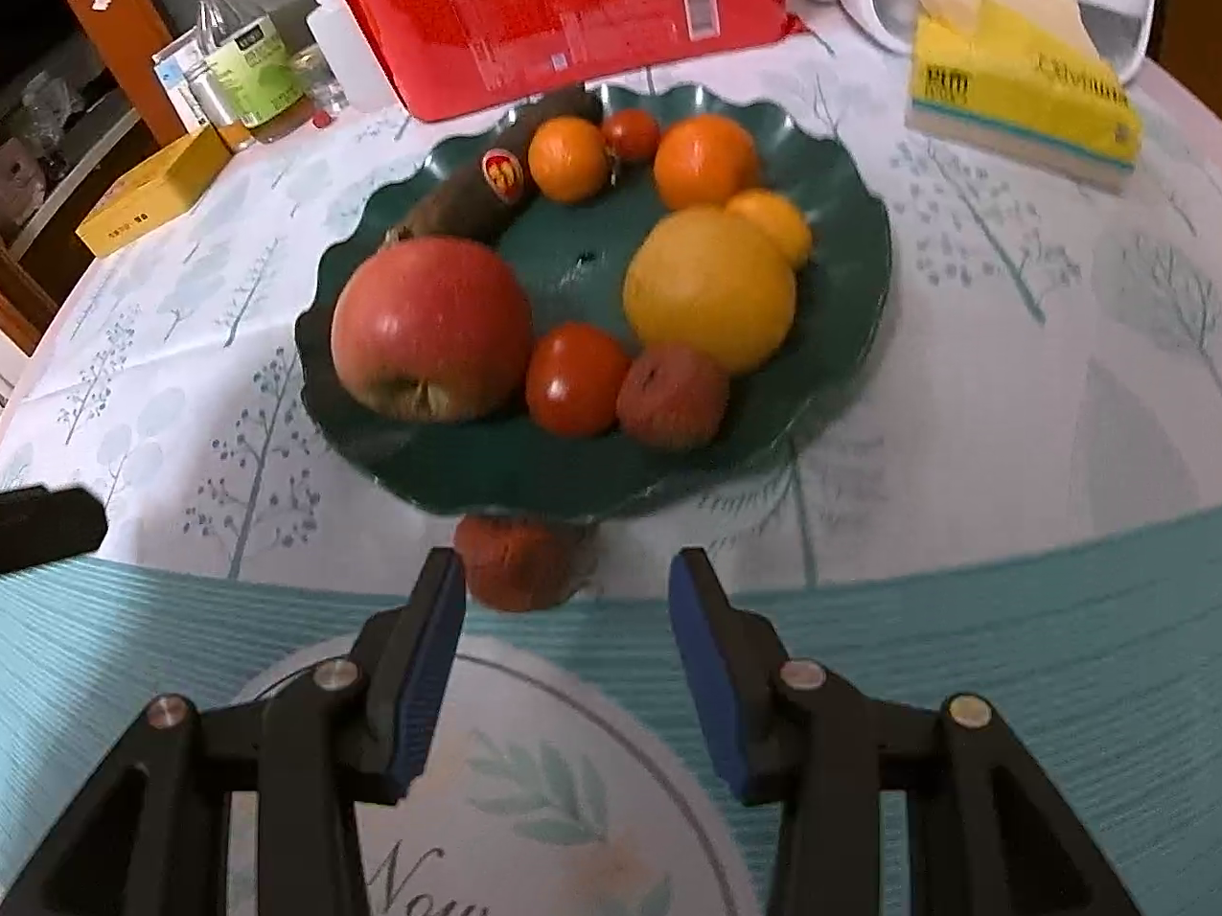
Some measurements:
Q1. Comparing the wrinkled red fruit near (672, 396) with the red apple, is it an error to call the wrinkled red fruit near (672, 396) the larger one?
A: yes
B: no
A1. A

Q2. To reach the red apple starting at the wrinkled red fruit near (672, 396), which would be the wrong way to move in the image, left or right?
A: right
B: left
A2. A

Q3. After turning the image 90 degrees counterclockwise, is the red apple below or above the wrinkled red fruit near (672, 396)?
A: below
B: above
A3. A

